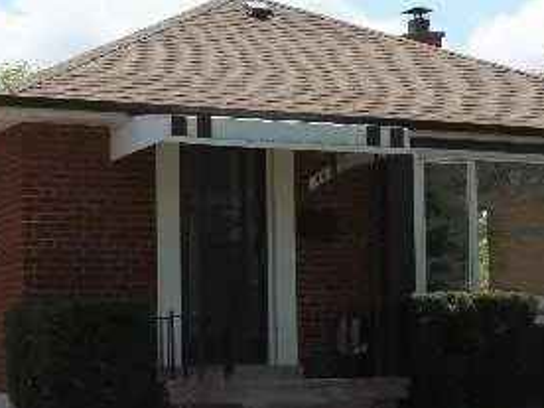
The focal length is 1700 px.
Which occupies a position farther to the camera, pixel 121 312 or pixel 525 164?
pixel 525 164

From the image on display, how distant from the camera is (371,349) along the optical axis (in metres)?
18.1

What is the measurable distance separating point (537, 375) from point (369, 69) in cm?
443

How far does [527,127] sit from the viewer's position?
1870cm

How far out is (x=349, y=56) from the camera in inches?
831

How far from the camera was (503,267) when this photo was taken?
19.3 meters

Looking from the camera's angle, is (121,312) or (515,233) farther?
(515,233)

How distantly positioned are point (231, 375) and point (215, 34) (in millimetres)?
5435

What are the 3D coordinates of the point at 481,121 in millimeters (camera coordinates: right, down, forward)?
(2258, -893, 18569)

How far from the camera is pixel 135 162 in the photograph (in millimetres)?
17338

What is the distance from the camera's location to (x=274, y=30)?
2166 centimetres

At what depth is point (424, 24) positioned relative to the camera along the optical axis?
85.5 feet

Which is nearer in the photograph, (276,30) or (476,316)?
(476,316)

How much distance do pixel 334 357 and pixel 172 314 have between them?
81.1 inches

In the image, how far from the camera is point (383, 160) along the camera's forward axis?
18.4 m

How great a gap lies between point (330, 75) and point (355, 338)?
3322 mm

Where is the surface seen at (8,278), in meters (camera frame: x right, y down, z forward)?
(-2.69, 0.77, 17.22)

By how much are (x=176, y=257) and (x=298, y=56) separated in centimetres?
416

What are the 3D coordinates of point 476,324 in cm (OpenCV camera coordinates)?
(209, 124, 1766)

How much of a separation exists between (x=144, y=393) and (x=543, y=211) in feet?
18.5

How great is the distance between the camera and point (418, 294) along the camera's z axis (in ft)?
59.1
